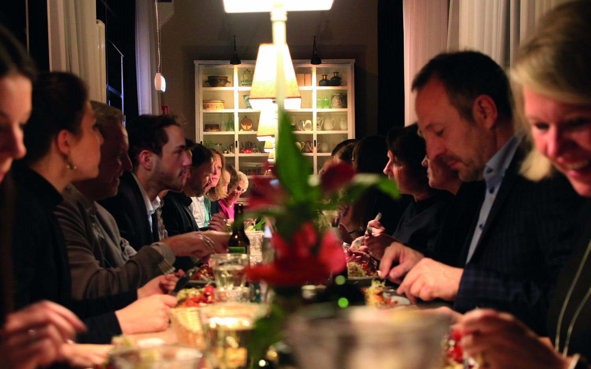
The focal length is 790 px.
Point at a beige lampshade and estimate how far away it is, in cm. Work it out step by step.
Location: (270, 80)
Edges: (269, 43), (275, 108)
Span in the image = sqrt((275 - 269)**2 + (108 - 43)**2) = 65 px
Real span ~ 32.0 cm
Depth = focal length * real span / span in the image = 790 * 32.0 / 65 = 388.9 cm
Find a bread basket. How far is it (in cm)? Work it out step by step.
Location: (187, 326)
Edges: (177, 307), (201, 349)
Span in the image = sqrt((201 - 177)**2 + (349 - 307)**2) = 48 px
Real span ~ 11.4 cm
Depth = focal length * real span / span in the image = 790 * 11.4 / 48 = 187.6 cm
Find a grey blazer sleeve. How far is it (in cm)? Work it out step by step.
Location: (97, 258)
Edges: (55, 212), (139, 287)
Span in the image = sqrt((139 - 55)**2 + (287 - 212)**2) = 113 px
Real span ~ 35.5 cm
Depth = focal length * real span / span in the image = 790 * 35.5 / 113 = 248.2 cm
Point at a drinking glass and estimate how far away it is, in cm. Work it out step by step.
Location: (229, 269)
Edges: (215, 254), (243, 286)
Span in the image = sqrt((243 - 215)**2 + (286 - 254)**2) = 43 px
Real span ~ 11.4 cm
Depth = focal length * real span / span in the image = 790 * 11.4 / 43 = 209.4 cm
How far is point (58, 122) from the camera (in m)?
2.299
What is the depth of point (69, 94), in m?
2.332
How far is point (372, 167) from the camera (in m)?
4.088
